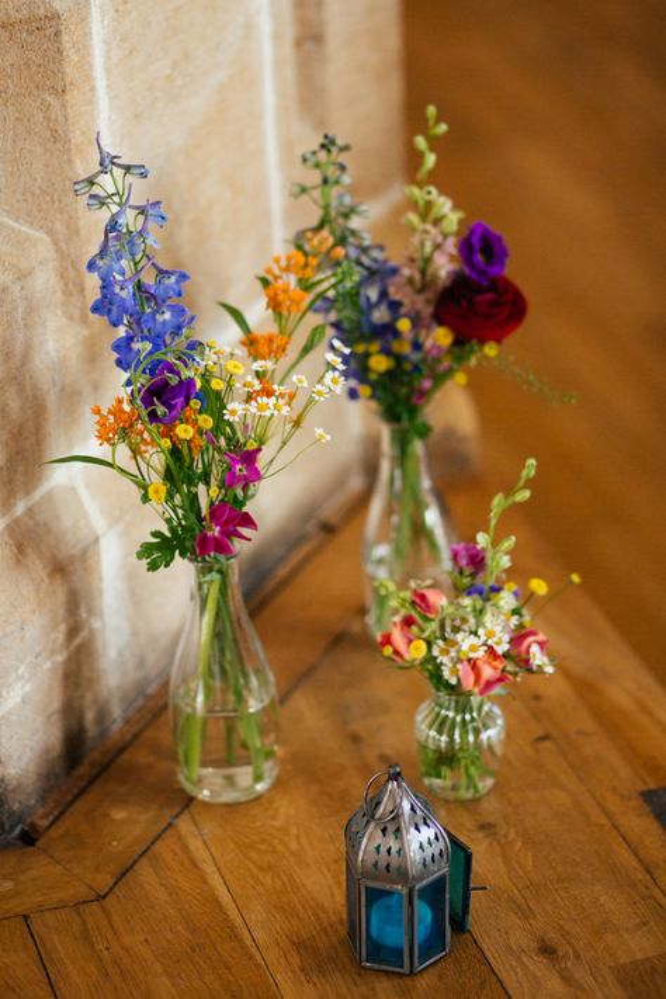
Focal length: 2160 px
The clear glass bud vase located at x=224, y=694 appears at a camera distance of one hundred sixty-five centimetres.
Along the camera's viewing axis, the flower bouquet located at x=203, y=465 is one hundred fifty-five centimetres out.
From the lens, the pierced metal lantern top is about one hundred forty-five centimetres away.
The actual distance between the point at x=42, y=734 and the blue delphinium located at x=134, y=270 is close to thirty-eight centimetres.
